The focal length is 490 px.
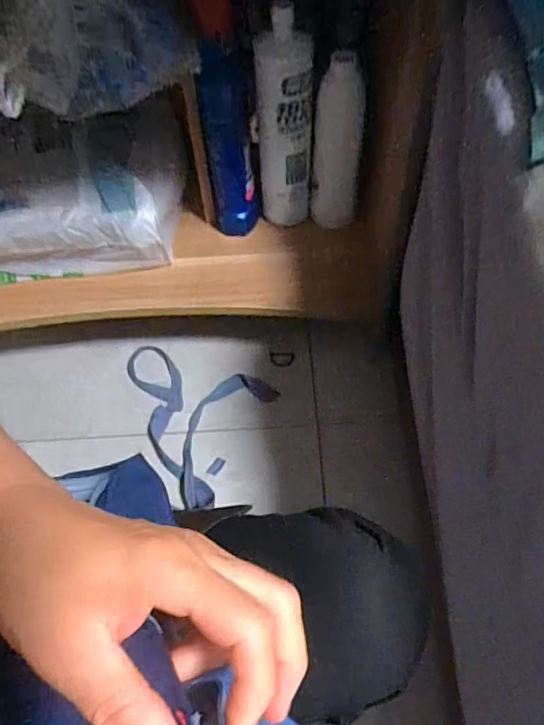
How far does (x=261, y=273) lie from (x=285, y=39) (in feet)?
0.890

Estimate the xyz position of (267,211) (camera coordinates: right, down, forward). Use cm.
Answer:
(-0.3, -21.1, 84.7)

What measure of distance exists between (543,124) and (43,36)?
1.738 ft

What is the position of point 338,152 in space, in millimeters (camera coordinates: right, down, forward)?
(97, -269, 774)

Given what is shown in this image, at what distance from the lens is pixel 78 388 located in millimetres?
862

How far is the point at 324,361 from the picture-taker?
82.2 cm

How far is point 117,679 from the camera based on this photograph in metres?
0.140

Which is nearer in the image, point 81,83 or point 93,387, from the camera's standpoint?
point 81,83

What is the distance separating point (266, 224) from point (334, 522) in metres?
0.622

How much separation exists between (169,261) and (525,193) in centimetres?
54.9

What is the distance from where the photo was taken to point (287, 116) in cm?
73.2

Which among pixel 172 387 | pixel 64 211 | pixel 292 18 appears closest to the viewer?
pixel 292 18

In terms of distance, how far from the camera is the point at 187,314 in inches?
30.98

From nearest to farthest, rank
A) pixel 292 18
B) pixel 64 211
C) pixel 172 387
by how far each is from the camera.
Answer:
pixel 292 18 < pixel 64 211 < pixel 172 387

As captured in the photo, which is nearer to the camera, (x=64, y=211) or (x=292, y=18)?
(x=292, y=18)

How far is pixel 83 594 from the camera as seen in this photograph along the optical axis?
15.0 cm

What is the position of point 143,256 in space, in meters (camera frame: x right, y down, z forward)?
(-0.185, -0.133, 0.786)

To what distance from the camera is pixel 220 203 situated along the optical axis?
2.800 feet

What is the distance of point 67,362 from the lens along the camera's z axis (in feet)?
2.903

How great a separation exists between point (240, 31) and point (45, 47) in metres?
0.213

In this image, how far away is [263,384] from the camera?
83.8cm

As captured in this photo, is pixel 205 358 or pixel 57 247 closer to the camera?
pixel 57 247

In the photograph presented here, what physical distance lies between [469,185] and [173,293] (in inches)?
18.46
